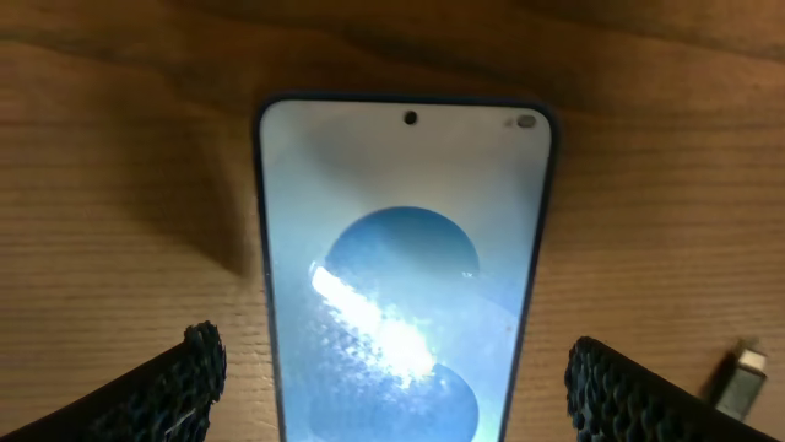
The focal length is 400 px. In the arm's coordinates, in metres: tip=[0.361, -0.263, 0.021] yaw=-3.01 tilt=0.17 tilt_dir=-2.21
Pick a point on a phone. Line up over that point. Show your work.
Phone: at (405, 179)
Spot straight below the gripper: (383, 313)
Error right in the image ≈ 0.005 m
Error up in the image ≈ 0.040 m
Image right, in the arm's axes = (cos(yaw), sin(yaw)) = (cos(-3.01), sin(-3.01)) = (-0.991, -0.131)
Image up, in the arm's axes = (-sin(yaw), cos(yaw)) = (0.131, -0.991)
Move = error right * image right + error up * image up = 0.005 * (-0.991, -0.131) + 0.040 * (0.131, -0.991) = (0.000, -0.040) m
Target = tip + move = (0.361, -0.263) + (0.000, -0.040) = (0.361, -0.303) m
Distance to move = sqrt(0.000^2 + (-0.040)^2) = 0.040 m
Lined up already (within 0.02 m)? 0.040 >= 0.02, so no
